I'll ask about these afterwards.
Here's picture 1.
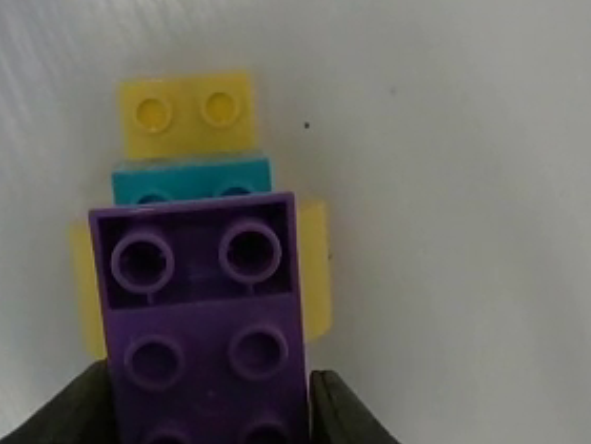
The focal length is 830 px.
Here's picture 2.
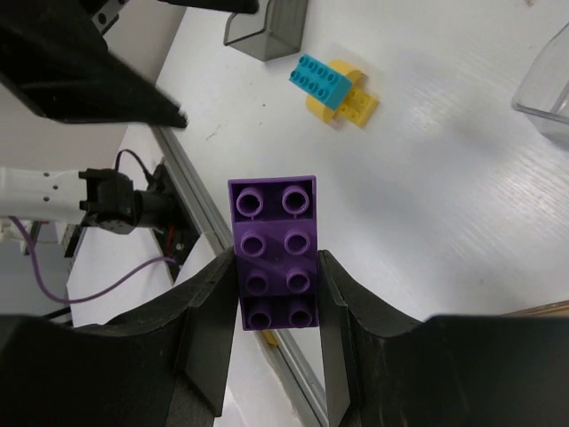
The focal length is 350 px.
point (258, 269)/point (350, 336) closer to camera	point (350, 336)
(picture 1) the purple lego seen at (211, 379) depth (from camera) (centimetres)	12.8
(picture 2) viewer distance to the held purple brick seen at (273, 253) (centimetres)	12.8
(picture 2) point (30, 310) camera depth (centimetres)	223.2
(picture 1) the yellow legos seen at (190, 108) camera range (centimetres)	19.3
